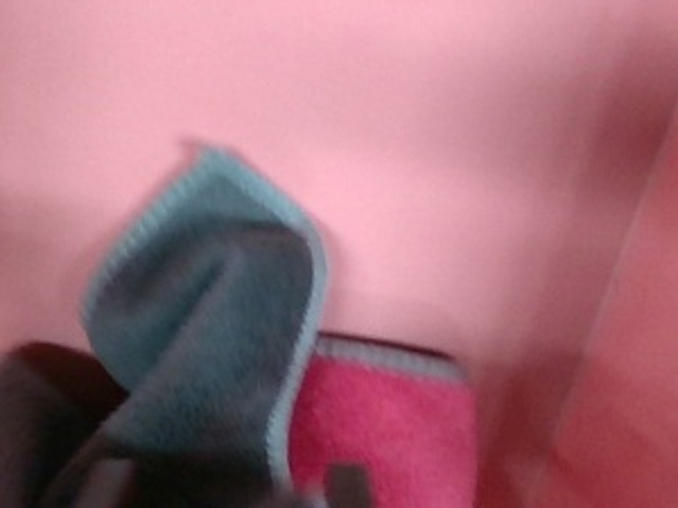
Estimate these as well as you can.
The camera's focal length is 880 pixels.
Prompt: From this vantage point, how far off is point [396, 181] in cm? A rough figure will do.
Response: In this image, the depth of point [396, 181] is roughly 24 centimeters.

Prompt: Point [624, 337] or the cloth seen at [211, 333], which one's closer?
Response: Comparing how far the cloth seen at [211, 333] and point [624, 337] are from the camera, the nearer is the cloth seen at [211, 333].

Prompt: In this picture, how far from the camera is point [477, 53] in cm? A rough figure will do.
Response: The photo places point [477, 53] at a depth of 23 centimeters.

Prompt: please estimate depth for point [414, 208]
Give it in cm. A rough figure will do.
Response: From the lens, point [414, 208] is about 25 centimeters away.

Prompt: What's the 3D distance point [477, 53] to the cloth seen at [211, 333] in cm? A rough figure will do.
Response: From point [477, 53] to the cloth seen at [211, 333] it is 10 centimeters.

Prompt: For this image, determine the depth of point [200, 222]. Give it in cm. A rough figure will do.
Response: In camera coordinates, point [200, 222] has a depth of 24 centimeters.

